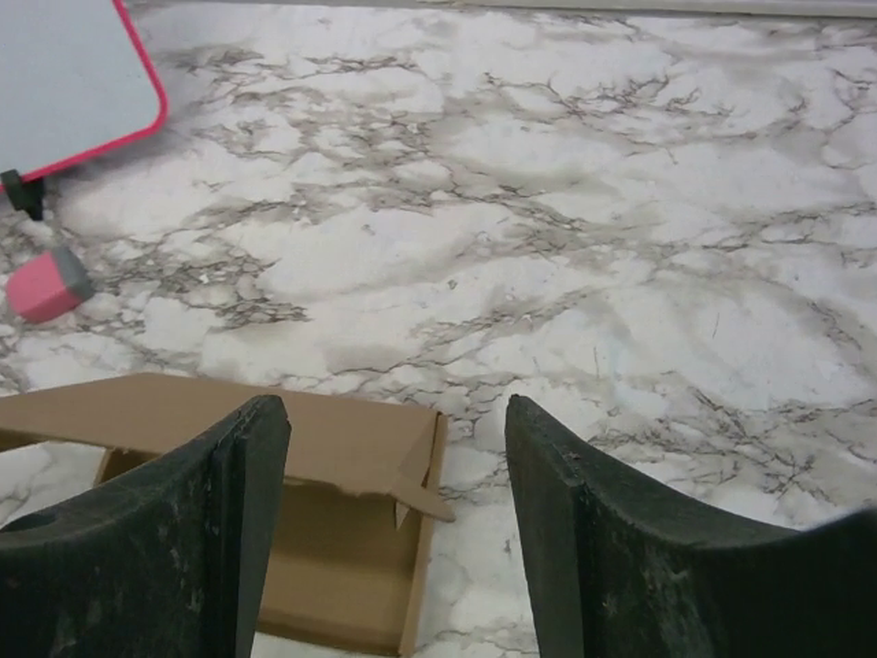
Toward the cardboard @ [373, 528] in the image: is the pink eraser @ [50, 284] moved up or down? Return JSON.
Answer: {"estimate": "down"}
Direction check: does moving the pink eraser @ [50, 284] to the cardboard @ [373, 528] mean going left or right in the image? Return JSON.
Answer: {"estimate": "right"}
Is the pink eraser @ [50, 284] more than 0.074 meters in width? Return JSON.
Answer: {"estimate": false}
